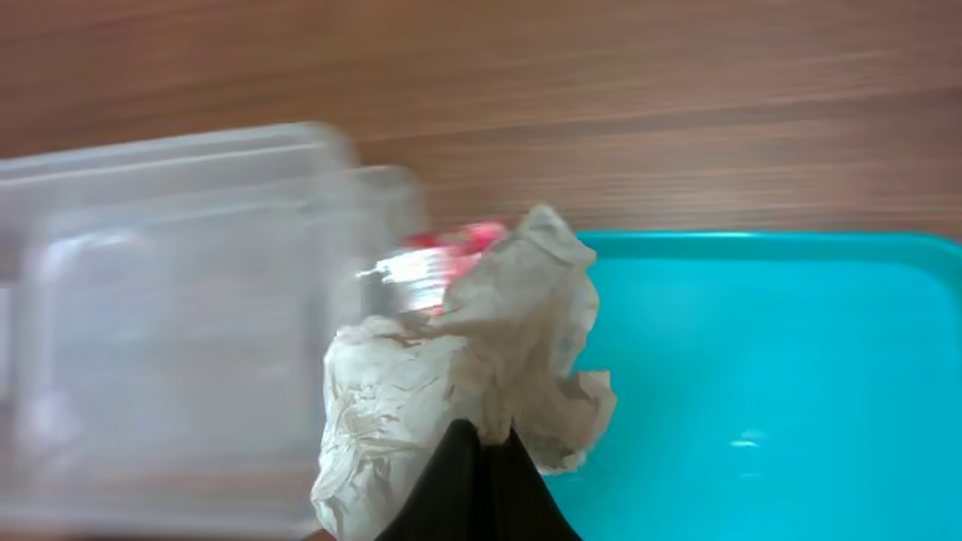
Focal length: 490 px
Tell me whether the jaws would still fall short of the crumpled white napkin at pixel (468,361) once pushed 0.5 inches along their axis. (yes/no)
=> yes
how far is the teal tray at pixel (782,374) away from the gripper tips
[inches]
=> 9.3 inches
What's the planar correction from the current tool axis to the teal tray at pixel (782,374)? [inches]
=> right 6.5 inches, down 3.7 inches
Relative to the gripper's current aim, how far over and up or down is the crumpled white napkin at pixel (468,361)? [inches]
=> left 0.1 inches, up 0.0 inches
